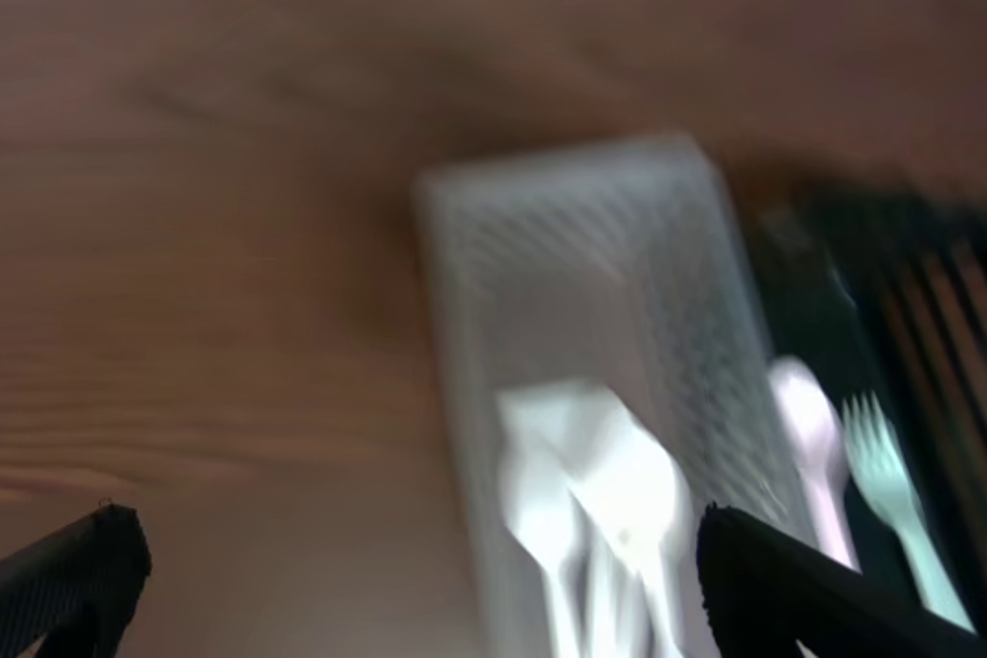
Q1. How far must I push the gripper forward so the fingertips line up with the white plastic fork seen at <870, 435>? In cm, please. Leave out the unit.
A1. 17.9

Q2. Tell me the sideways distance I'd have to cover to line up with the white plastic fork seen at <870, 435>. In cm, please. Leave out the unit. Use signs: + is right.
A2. 23.7

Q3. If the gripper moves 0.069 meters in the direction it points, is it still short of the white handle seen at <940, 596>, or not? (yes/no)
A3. yes

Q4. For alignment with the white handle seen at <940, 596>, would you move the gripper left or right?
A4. right

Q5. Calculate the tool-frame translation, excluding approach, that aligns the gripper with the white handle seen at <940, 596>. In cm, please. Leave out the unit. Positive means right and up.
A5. (25.4, -16.8)

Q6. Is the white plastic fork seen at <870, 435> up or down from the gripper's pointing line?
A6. down

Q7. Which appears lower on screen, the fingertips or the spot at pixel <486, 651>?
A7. the spot at pixel <486, 651>

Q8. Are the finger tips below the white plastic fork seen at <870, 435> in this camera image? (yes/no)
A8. yes

